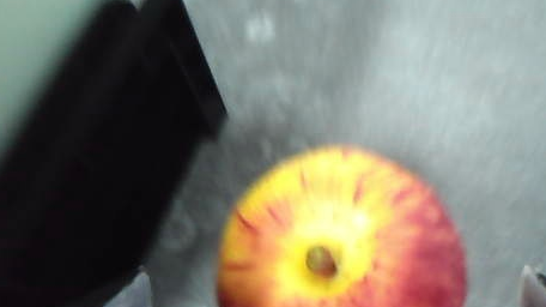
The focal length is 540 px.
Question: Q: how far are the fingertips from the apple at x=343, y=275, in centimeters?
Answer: Approx. 0.3 cm.

